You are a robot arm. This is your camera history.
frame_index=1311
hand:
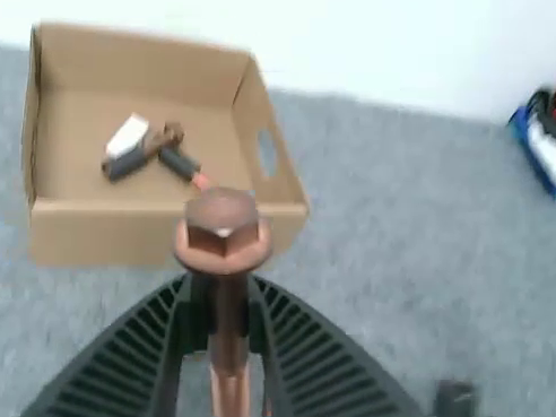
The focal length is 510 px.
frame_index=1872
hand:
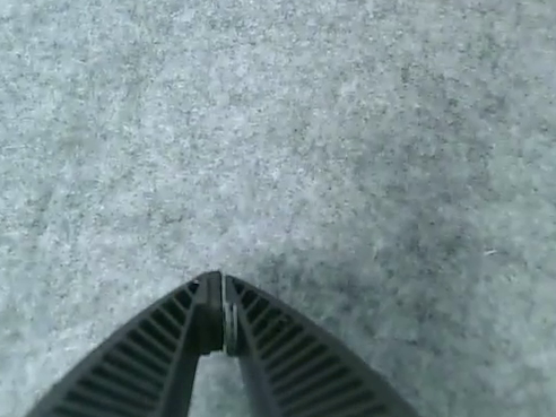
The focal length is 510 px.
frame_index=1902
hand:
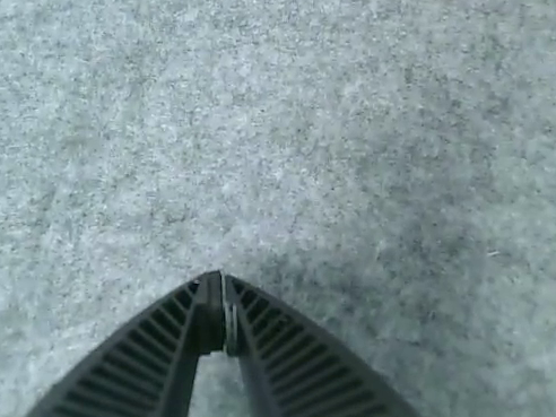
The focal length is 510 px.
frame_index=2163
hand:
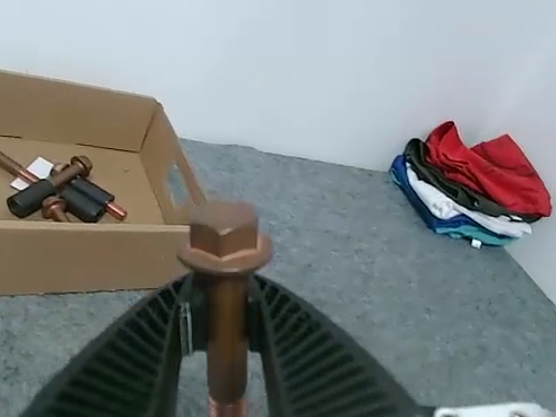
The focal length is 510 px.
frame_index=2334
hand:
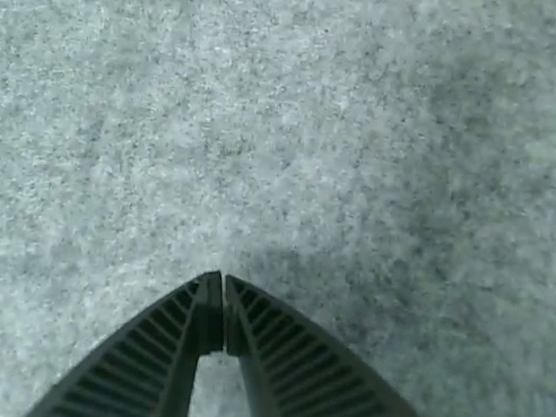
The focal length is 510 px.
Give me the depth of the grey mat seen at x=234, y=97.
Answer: Approximately 15.8 centimetres
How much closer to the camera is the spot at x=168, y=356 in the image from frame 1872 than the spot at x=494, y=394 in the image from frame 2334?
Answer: 4.5 centimetres
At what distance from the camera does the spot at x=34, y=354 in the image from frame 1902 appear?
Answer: Approximately 14.9 centimetres
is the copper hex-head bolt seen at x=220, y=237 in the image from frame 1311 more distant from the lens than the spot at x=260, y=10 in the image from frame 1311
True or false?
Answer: False
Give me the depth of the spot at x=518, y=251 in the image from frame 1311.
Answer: Approximately 55.2 centimetres
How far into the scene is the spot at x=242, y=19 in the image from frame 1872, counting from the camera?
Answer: Approximately 19.3 centimetres
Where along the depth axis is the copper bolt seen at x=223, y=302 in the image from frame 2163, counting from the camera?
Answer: Approximately 11.5 centimetres
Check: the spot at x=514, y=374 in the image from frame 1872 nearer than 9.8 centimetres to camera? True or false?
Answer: False
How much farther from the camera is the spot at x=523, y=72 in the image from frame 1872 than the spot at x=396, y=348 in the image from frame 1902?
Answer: 3.5 centimetres
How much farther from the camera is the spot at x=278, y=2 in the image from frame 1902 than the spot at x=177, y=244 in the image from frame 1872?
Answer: 3.3 centimetres
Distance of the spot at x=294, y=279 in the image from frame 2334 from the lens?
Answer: Approximately 14.8 centimetres
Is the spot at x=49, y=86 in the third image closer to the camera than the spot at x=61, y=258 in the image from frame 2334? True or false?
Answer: False
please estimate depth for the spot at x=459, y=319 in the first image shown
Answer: Approximately 46.0 centimetres
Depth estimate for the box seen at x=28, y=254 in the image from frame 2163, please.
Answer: Approximately 32.1 centimetres
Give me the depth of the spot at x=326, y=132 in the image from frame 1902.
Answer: Approximately 17.9 centimetres
